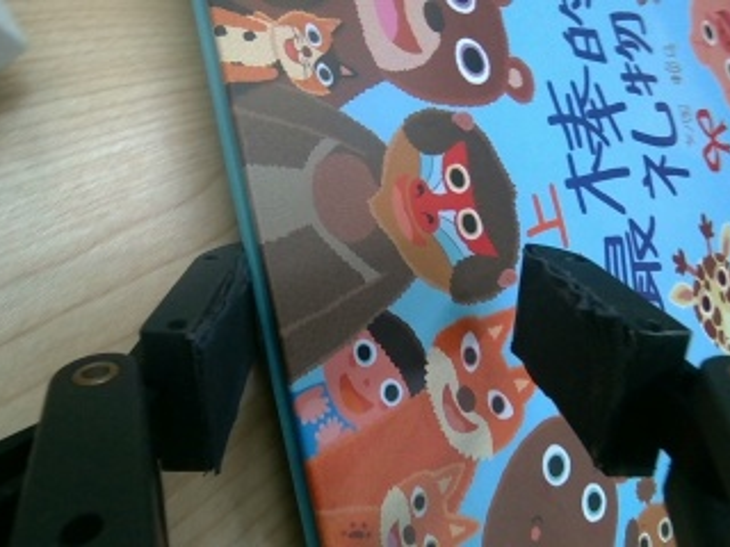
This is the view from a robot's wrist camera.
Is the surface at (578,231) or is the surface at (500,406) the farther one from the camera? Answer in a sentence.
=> As for the surface at (578,231) and the surface at (500,406), the farther away is the surface at (578,231).
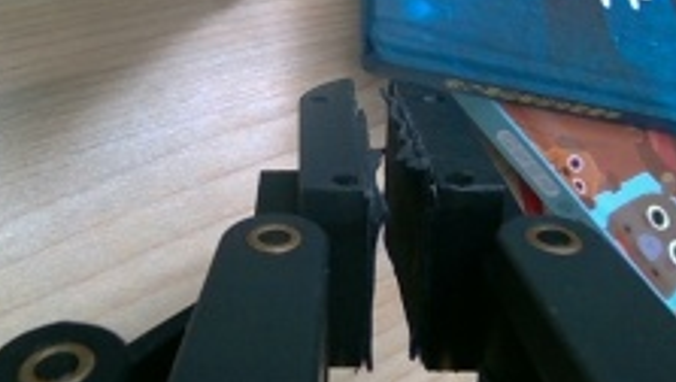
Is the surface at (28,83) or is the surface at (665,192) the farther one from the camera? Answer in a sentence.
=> As for the surface at (28,83) and the surface at (665,192), the farther away is the surface at (665,192).
